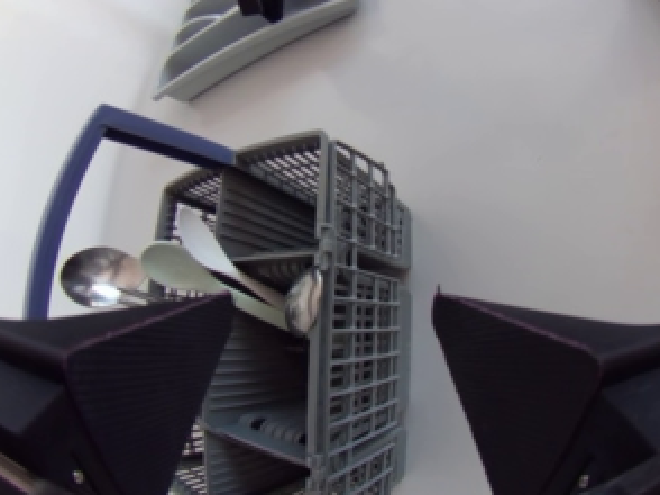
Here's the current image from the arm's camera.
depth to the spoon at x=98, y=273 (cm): 19.7
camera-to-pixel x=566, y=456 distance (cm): 4.3
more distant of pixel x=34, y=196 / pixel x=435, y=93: pixel x=34, y=196
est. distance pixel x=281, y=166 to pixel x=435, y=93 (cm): 15.2
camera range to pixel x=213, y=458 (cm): 16.8
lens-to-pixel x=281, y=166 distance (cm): 20.4
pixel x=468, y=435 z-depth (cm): 20.1
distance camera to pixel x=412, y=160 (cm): 26.4
